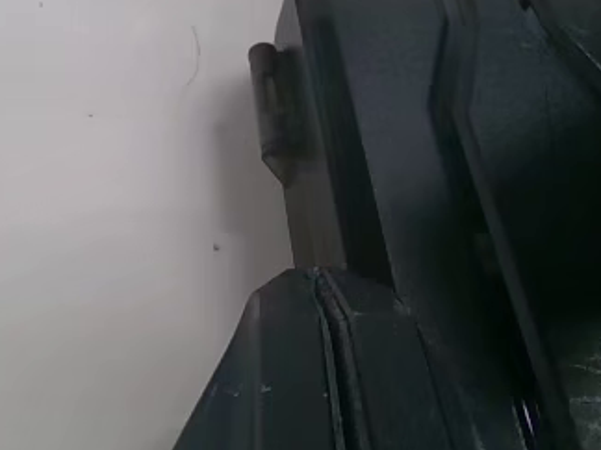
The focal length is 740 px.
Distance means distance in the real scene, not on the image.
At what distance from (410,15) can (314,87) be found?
27 mm

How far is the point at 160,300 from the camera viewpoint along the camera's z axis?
11.4 centimetres

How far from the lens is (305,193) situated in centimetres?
12.0

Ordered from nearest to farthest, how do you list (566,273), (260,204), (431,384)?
1. (431,384)
2. (566,273)
3. (260,204)

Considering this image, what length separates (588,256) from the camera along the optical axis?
0.11 meters

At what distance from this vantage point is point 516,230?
4.34 inches

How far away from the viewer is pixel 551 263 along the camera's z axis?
4.26 inches

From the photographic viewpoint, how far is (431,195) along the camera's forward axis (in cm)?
11.1

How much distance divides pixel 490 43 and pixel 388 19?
1.9 centimetres

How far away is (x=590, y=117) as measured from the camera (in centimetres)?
12.8

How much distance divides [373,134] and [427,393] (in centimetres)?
5.8

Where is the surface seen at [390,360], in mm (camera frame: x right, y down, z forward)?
(8, 13, 69)

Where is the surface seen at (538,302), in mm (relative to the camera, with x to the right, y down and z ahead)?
(33, 11, 104)

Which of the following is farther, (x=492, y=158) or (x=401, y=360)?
(x=492, y=158)

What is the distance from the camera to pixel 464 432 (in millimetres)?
63

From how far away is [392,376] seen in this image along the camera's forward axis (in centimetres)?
6.7

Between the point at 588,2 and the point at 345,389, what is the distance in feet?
0.37

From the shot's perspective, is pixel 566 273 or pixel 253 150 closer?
pixel 566 273

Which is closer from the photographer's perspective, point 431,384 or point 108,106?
point 431,384

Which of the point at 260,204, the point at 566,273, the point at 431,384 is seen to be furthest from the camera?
the point at 260,204

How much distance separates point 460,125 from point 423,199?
0.71 inches

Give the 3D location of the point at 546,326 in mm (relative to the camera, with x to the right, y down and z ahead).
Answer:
(33, 14, 101)

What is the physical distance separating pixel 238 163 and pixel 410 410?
7.9 centimetres
